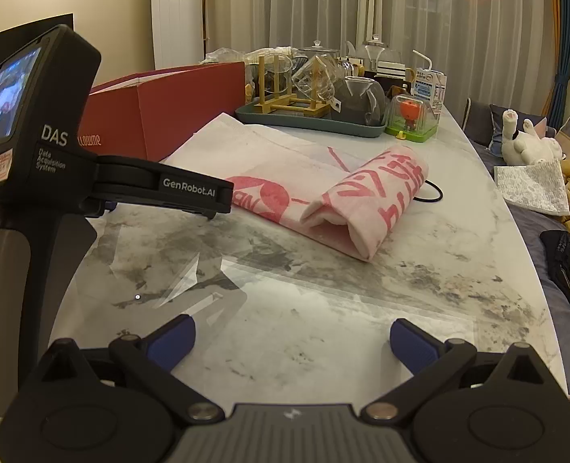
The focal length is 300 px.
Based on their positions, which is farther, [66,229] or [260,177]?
[260,177]

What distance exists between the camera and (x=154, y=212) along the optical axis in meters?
0.24

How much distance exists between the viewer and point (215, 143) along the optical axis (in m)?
0.30

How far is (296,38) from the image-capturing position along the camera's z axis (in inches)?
111.73

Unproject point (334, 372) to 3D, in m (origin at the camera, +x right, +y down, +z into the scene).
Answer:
(0.023, 0.066, 0.129)

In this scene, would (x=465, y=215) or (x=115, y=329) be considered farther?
(x=465, y=215)

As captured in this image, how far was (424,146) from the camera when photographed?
0.39m

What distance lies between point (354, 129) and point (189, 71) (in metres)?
0.24

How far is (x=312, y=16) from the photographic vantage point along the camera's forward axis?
272.2cm

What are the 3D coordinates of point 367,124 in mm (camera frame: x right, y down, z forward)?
(120, -159, 411)

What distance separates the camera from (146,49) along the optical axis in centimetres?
241.3

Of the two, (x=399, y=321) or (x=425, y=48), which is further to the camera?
(x=425, y=48)

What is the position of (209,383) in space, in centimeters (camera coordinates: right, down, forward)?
(-3.6, 7.0, 12.4)

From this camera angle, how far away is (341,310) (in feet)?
0.52

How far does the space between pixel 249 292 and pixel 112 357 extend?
0.10 meters

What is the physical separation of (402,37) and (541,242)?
8.991 ft

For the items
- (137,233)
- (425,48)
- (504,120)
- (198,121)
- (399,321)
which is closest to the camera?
(399,321)

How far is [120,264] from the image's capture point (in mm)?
190

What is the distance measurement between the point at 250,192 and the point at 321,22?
11.406ft

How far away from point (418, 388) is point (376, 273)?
0.410 feet

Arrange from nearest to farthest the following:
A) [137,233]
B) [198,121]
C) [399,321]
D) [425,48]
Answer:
[399,321] → [137,233] → [198,121] → [425,48]

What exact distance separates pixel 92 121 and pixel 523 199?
4.286 ft

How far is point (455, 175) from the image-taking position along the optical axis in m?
0.31
